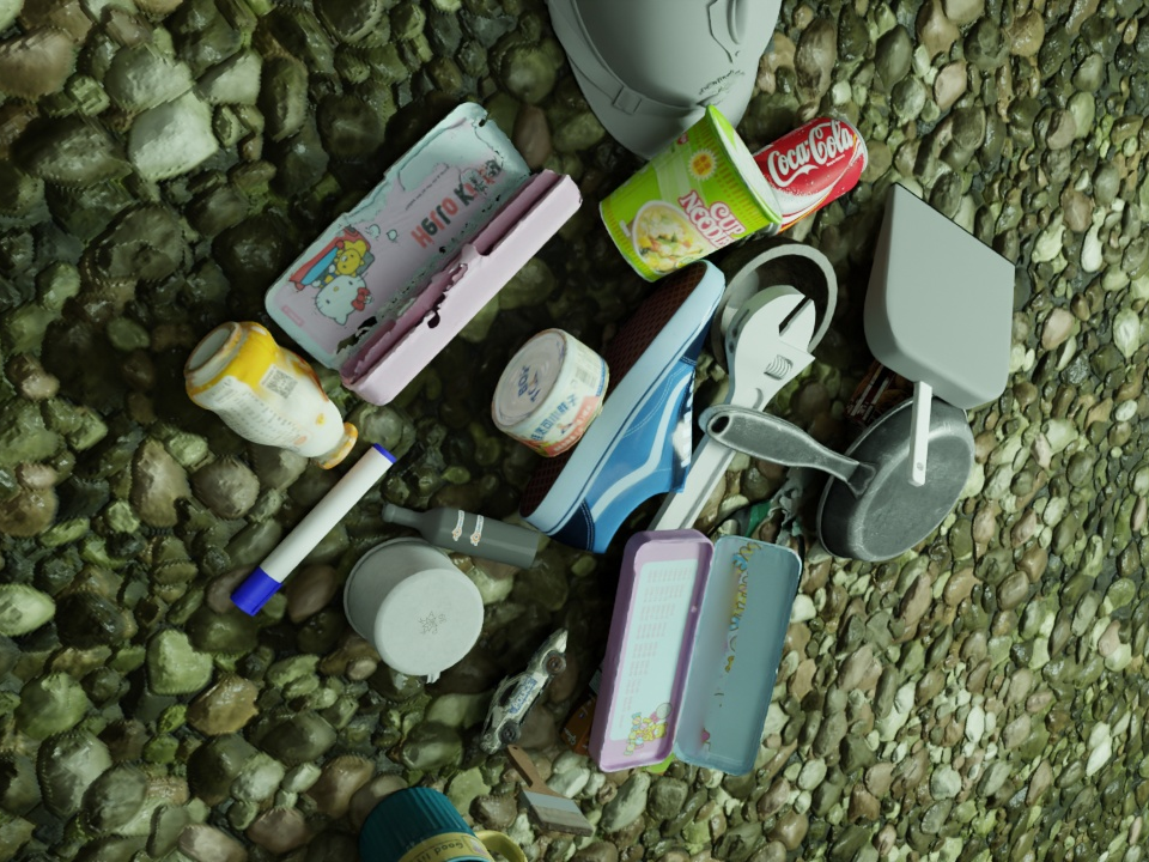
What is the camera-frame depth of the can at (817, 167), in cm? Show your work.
Edges: (771, 191), (862, 136)
Real size across the line of sight: about 8.5 cm
Size in pixels = sqrt((862 - 771)^2 + (191 - 136)^2) = 106 px
Focal length: about 1100 px
Distance = focal length * real size / size in pixels = 1100 * 8.5 / 106 = 88.2 cm
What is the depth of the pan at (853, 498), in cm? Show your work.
Edges: (702, 431), (968, 422)
Real size across the line of sight: about 23.4 cm
Size in pixels = sqrt((968 - 702)^2 + (431 - 422)^2) = 266 px
Distance = focal length * real size / size in pixels = 1100 * 23.4 / 266 = 96.8 cm
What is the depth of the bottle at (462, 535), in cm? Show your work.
Edges: (382, 510), (537, 552)
Real size across the line of sight: about 11.8 cm
Size in pixels = sqrt((537 - 382)^2 + (552 - 510)^2) = 161 px
Distance = focal length * real size / size in pixels = 1100 * 11.8 / 161 = 80.6 cm
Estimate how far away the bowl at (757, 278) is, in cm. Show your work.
Edges: (823, 254), (721, 368)
Real size across the line of sight: about 12.4 cm
Size in pixels = sqrt((823 - 721)^2 + (368 - 254)^2) = 153 px
Distance = focal length * real size / size in pixels = 1100 * 12.4 / 153 = 89.2 cm
